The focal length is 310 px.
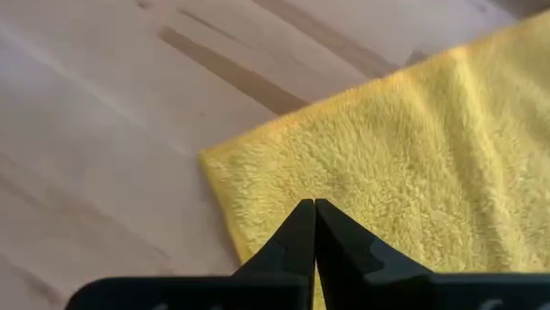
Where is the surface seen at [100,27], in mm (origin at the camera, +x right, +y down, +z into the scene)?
(-89, -66, 161)

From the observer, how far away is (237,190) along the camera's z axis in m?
0.154

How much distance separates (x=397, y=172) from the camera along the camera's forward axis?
15.3cm

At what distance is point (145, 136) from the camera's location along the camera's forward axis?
6.22 inches

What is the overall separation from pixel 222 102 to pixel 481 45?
5.49 inches

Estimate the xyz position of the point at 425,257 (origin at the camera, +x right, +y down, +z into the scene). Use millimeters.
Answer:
(76, 52, 151)

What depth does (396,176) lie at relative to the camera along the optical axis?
0.153 metres

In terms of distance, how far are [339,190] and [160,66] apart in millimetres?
110

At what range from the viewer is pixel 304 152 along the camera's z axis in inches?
6.05

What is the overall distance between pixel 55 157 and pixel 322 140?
13.4 centimetres

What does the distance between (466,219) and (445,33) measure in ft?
0.323

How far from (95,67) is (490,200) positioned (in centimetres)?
21.4

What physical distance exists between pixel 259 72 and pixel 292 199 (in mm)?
67

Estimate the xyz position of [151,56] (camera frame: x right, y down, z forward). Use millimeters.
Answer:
(-63, -50, 160)

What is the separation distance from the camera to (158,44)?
16.1cm

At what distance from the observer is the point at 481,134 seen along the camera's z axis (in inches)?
6.09

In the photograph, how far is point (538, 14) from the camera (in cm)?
15.9

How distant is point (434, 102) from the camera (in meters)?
0.155
